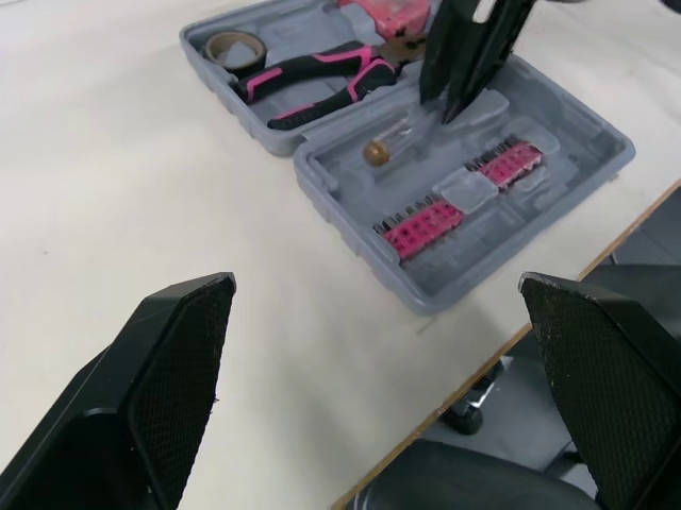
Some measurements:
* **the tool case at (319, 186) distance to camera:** 22.2 centimetres
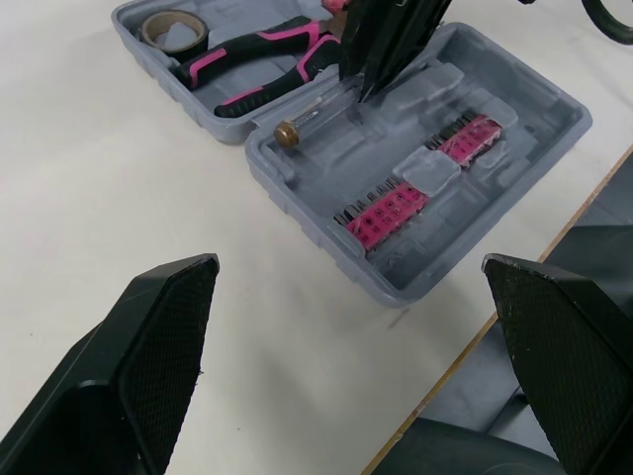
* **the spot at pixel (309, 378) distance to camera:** 16.3 centimetres
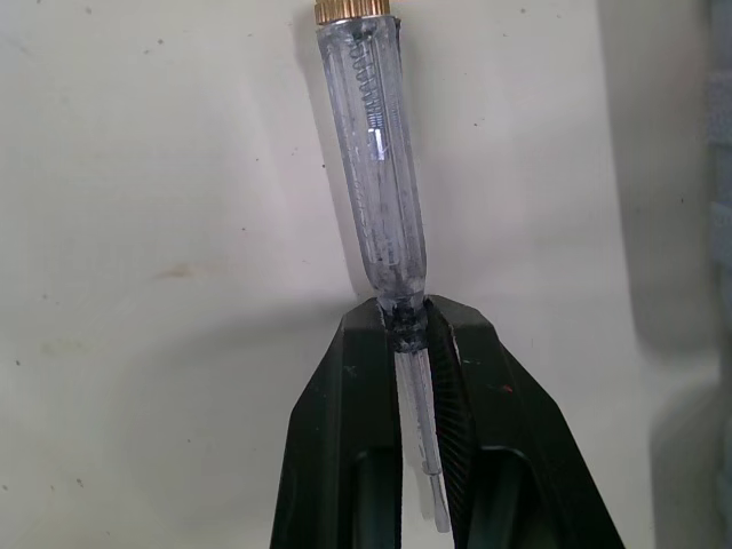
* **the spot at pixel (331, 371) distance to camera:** 7.1 centimetres
